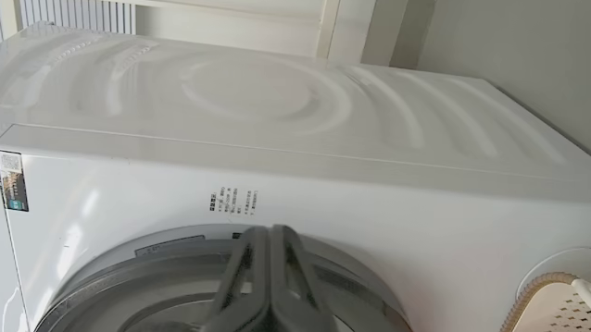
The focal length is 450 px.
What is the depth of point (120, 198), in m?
0.49
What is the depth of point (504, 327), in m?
0.57
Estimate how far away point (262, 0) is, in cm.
139.5
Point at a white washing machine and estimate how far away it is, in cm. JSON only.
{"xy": [96, 151], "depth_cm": 47.4}
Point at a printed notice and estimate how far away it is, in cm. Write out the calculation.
Position in the image: (232, 202)
Edges: (208, 201), (257, 201)
Span in the image = 257 - 208 = 49 px
Actual span ≈ 5.3 cm
Depth = focal length · actual span / span in the image = 450 · 5.3 / 49 = 48.7 cm
